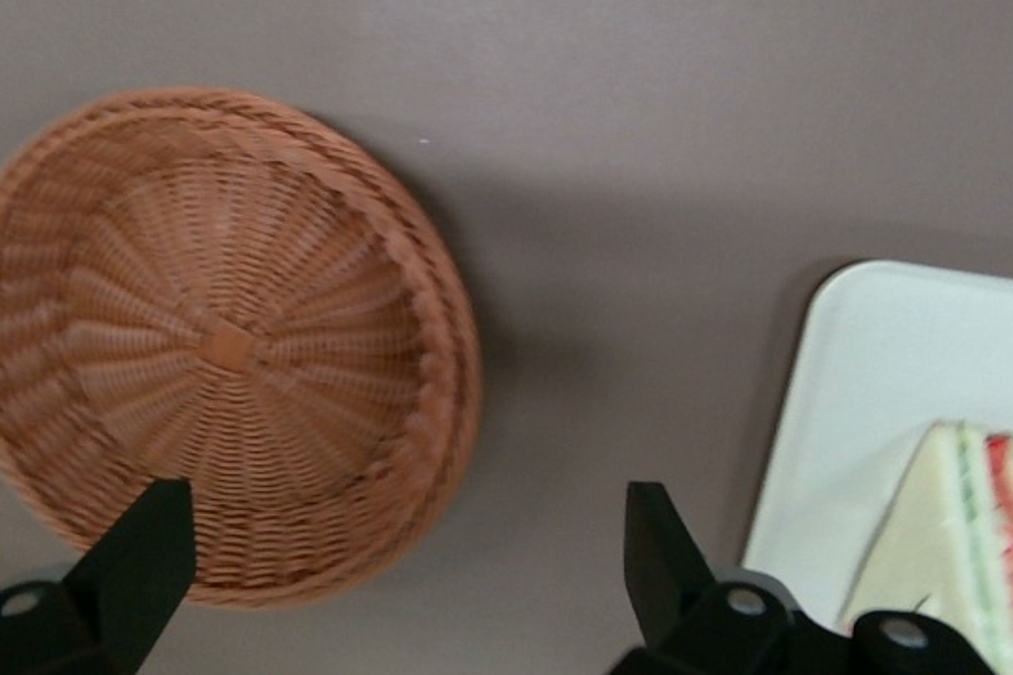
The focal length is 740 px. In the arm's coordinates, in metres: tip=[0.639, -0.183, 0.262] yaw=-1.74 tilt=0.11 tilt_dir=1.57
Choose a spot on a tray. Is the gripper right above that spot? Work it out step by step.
Tray: pixel (845, 399)
Where the gripper would land: (495, 264)
Offset right in the picture ≈ 0.197 m
Offset up in the picture ≈ -0.076 m
Picture right, in the arm's axes = (cos(yaw), sin(yaw)) = (cos(-1.74), sin(-1.74)) = (-0.168, -0.986)
Picture up, in the arm's axes = (-sin(yaw), cos(yaw)) = (0.986, -0.168)
Move = offset right × picture right + offset up × picture up = 0.197 × (-0.168, -0.986) + (-0.076) × (0.986, -0.168) = (-0.108, -0.181) m
Target = tip + move = (0.639, -0.183) + (-0.108, -0.181) = (0.531, -0.364) m
Distance to move = √((-0.108)² + (-0.181)²) = 0.211 m
Lined up (within 0.02 m)? 0.211 ≥ 0.02, so no
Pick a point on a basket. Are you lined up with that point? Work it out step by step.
Basket: pixel (209, 342)
Where the gripper would land: (495, 264)
Offset right in the picture ≈ -0.167 m
Offset up in the picture ≈ -0.045 m
Picture right, in the arm's axes = (cos(yaw), sin(yaw)) = (cos(-1.74), sin(-1.74)) = (-0.168, -0.986)
Picture up, in the arm's axes = (-sin(yaw), cos(yaw)) = (0.986, -0.168)
Move = offset right × picture right + offset up × picture up = -0.167 × (-0.168, -0.986) + (-0.045) × (0.986, -0.168) = (-0.016, 0.172) m
Target = tip + move = (0.639, -0.183) + (-0.016, 0.172) = (0.623, -0.011) m
Distance to move = √((-0.016)² + 0.172²) = 0.173 m
Lined up (within 0.02 m)? 0.173 ≥ 0.02, so no
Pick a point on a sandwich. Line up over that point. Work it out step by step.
Sandwich: pixel (968, 550)
Where the gripper would land: (495, 264)
Offset right in the picture ≈ 0.251 m
Offset up in the picture ≈ -0.147 m
Picture right, in the arm's axes = (cos(yaw), sin(yaw)) = (cos(-1.74), sin(-1.74)) = (-0.168, -0.986)
Picture up, in the arm's axes = (-sin(yaw), cos(yaw)) = (0.986, -0.168)
Move = offset right × picture right + offset up × picture up = 0.251 × (-0.168, -0.986) + (-0.147) × (0.986, -0.168) = (-0.187, -0.223) m
Target = tip + move = (0.639, -0.183) + (-0.187, -0.223) = (0.452, -0.406) m
Distance to move = √((-0.187)² + (-0.223)²) = 0.291 m
Already lined up (within 0.02 m)? 0.291 ≥ 0.02, so no
